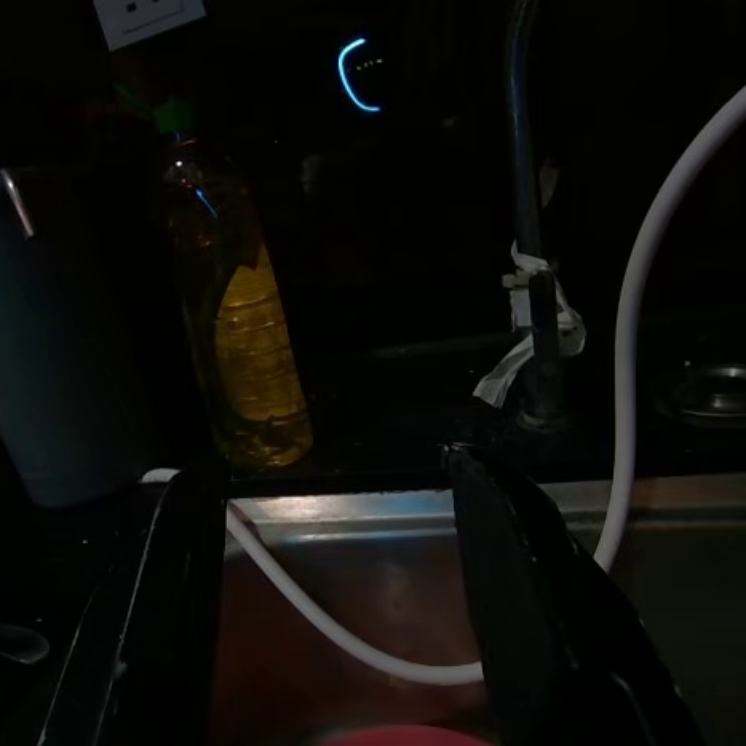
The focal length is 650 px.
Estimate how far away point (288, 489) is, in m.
0.45
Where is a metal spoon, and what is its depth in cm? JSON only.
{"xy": [23, 646], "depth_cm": 34.4}
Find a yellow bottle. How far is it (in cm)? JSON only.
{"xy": [235, 323], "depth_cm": 45.5}
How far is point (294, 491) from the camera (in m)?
0.45
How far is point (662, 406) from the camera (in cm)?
40.0
